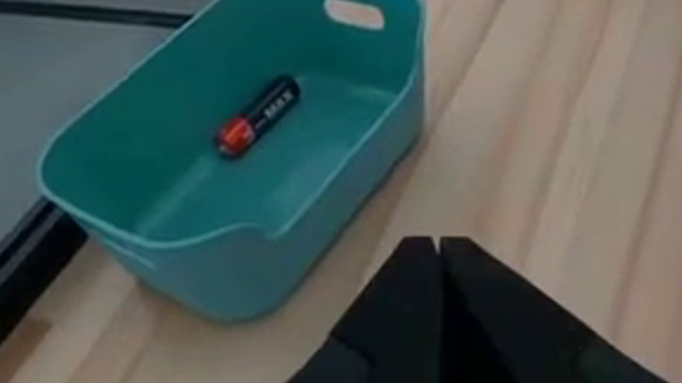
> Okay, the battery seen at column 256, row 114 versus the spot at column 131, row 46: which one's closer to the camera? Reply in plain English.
When the battery seen at column 256, row 114 and the spot at column 131, row 46 are compared by distance to the camera, the closer is the battery seen at column 256, row 114.
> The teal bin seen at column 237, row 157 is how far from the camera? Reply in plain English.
From the viewpoint of this photo, the teal bin seen at column 237, row 157 is 35.3 cm away.
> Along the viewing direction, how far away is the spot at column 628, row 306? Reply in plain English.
In this image, the depth of the spot at column 628, row 306 is roughly 25.7 cm.
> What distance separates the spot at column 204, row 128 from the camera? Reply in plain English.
The distance from the camera to the spot at column 204, row 128 comes out to 35.2 cm.
